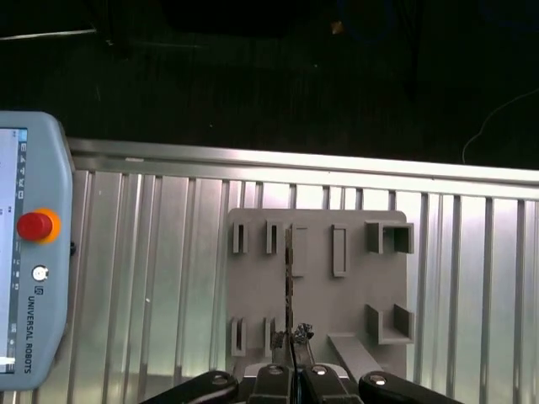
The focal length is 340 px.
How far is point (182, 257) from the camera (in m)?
0.386
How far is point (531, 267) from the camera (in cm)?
39.6
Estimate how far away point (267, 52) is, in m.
1.204
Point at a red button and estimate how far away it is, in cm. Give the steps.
Location: (34, 226)
Edges: (34, 212), (34, 241)
Size in the image = 241 − 212 = 29 px
Actual size ≈ 2.9 cm
Distance = focal length × actual size ÷ size in the image = 340 × 2.9 ÷ 29 = 34.0 cm
